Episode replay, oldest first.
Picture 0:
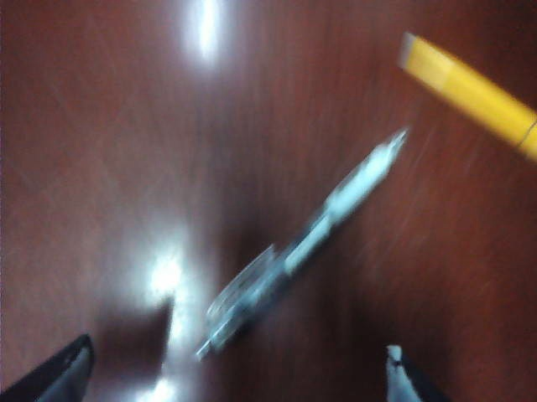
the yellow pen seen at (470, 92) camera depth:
0.202 metres.
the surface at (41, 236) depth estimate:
0.169 metres.
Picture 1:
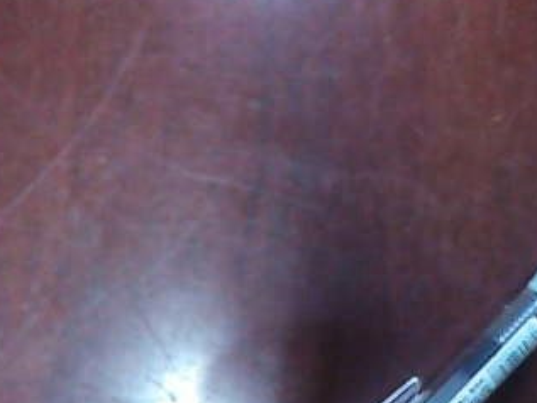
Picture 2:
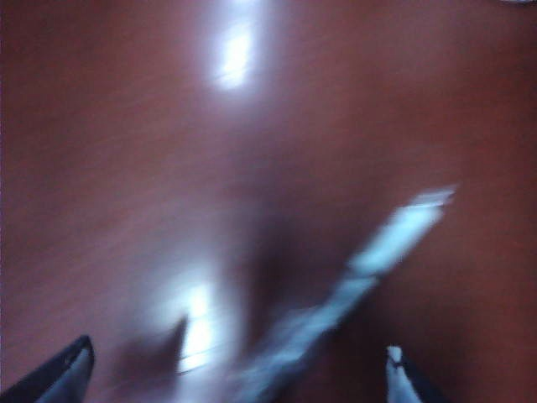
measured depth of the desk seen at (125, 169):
0.194 metres.
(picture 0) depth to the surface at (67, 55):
0.187 metres.
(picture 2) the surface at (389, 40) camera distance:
0.218 metres.
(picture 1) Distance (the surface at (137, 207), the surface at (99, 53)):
0.038 metres.
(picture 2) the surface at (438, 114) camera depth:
0.209 metres.
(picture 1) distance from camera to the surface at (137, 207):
0.179 metres.
